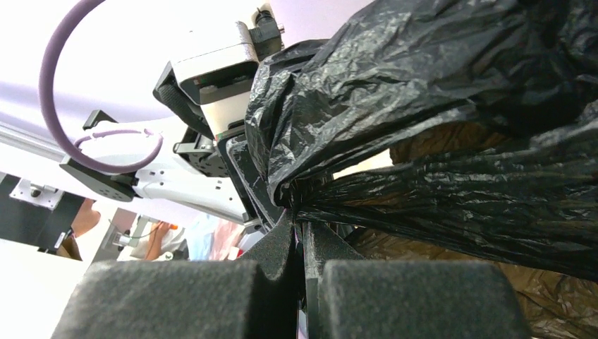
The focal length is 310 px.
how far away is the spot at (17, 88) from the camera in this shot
approx. 61.3 cm
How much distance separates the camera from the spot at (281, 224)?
approx. 10.8 cm
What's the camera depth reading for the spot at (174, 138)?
approx. 34.8 cm
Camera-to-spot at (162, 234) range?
approx. 158.6 cm
